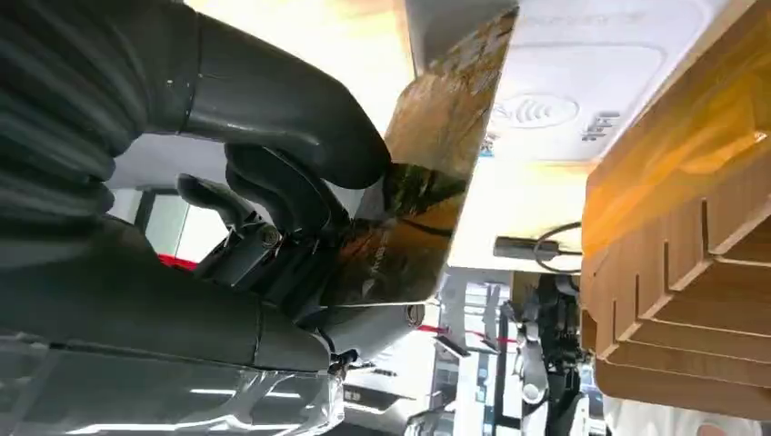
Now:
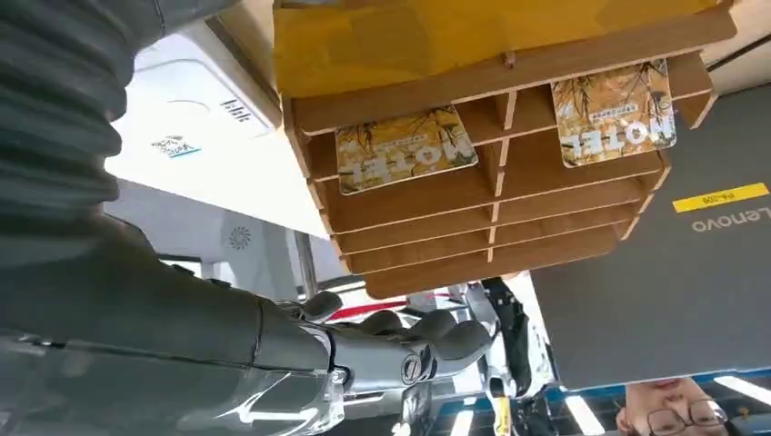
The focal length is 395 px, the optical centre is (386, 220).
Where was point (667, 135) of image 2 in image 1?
out of view
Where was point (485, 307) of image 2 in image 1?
[538, 371]
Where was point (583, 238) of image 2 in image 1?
out of view
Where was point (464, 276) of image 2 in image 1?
[744, 414]
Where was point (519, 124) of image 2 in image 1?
out of view
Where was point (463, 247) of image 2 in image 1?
out of view
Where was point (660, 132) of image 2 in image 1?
out of view
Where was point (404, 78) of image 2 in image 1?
out of view
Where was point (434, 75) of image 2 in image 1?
out of view
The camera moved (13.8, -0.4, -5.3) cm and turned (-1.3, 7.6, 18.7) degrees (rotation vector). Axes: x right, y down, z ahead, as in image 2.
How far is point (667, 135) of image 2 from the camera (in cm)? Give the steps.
Same point in image 1: out of view, so can't triangulate
Depth ~ 19.3 cm
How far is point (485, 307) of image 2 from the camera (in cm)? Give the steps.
Same point in image 1: (538, 371)
Lens distortion: small
With the camera's turn undone = (538, 371) rotated by (1.3, -7.6, -18.7) degrees = (517, 309)
Disparity in x = 517 - 485 = 32 px
Pixels from centre = 517 - 386 = 131 px
Depth = (focal length * move right - pixels from centre * move ahead) / disparity = (395 * 13.8 - 131 * (-5.3)) / 32 = (5451 - (-694.3)) / 32 = 6145.3 / 32 = 192.0 cm
